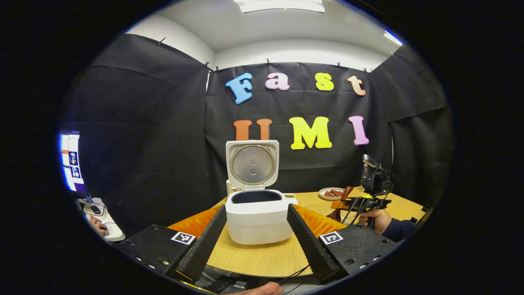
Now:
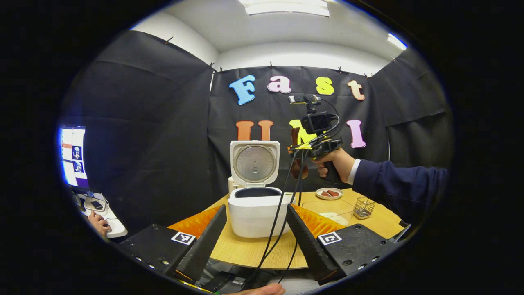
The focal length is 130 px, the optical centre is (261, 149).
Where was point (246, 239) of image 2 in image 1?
[244, 246]
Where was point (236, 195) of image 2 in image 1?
[234, 199]
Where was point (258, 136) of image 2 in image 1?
[256, 135]
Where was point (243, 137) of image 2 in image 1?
[241, 137]
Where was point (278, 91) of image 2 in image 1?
[276, 89]
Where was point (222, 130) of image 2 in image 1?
[219, 130]
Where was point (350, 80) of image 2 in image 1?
[350, 76]
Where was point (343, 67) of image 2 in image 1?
[342, 62]
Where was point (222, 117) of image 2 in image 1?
[220, 117]
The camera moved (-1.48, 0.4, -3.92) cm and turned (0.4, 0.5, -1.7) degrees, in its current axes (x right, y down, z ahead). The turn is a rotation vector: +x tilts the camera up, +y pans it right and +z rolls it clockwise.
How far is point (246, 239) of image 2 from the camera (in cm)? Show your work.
Match in image 1: (244, 246)
Lens distortion: too large to triangulate
Depth by eye ~ 34.9 cm
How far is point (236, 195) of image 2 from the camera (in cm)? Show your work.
Match in image 1: (234, 199)
Lens distortion: too large to triangulate
Depth by eye ~ 49.6 cm
